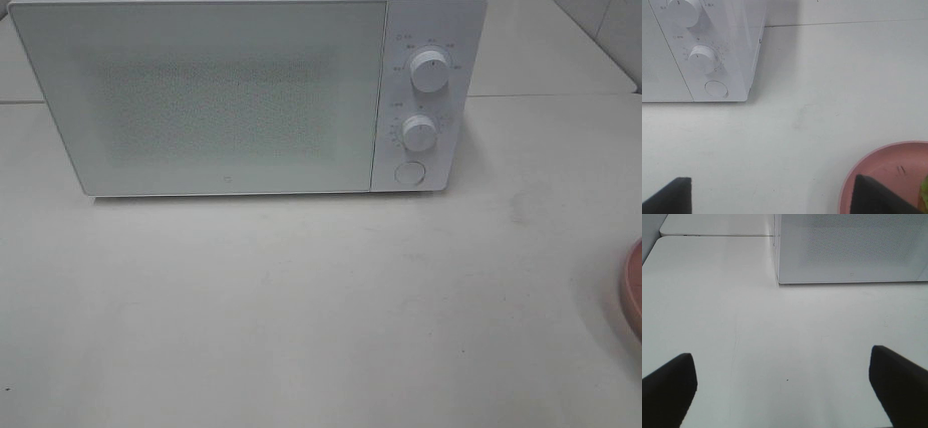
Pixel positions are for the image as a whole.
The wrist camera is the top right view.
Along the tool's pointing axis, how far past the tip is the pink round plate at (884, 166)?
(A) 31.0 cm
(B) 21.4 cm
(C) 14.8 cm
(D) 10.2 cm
(B) 21.4 cm
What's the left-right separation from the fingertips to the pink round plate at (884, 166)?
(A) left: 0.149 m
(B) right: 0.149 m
(B) right: 0.149 m
